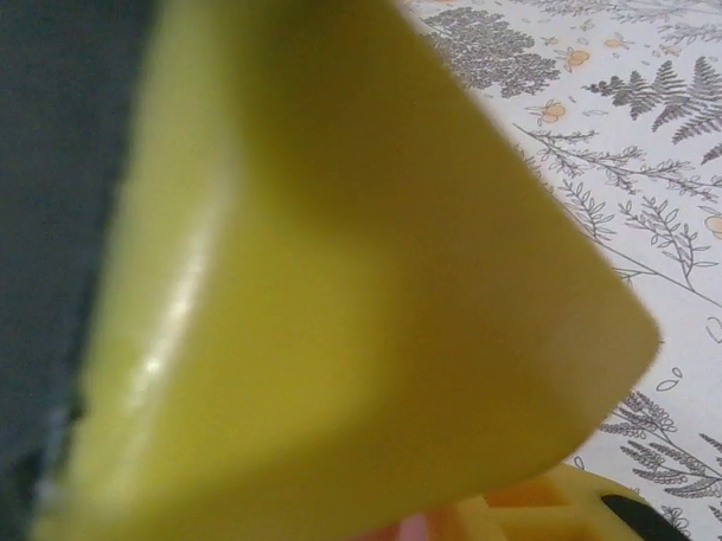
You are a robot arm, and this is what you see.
How far off is the spot at pixel 691,478 from whoever took this picture?
about 5.6 inches
The spot at pixel 664,290 closer than 20 inches to the lens?
yes
Depth estimate for the spot at pixel 511,96, please.
about 10.9 inches
Depth estimate for the spot at pixel 590,8, please.
about 12.7 inches
How long would a straight line from the spot at pixel 511,96 to the spot at pixel 703,96 be?
about 3.9 inches
I'd like the distance from the camera to the spot at pixel 684,21.
about 11.6 inches
Please determine how far apart the spot at pixel 590,8 and the spot at pixel 664,290 are.
about 9.5 inches
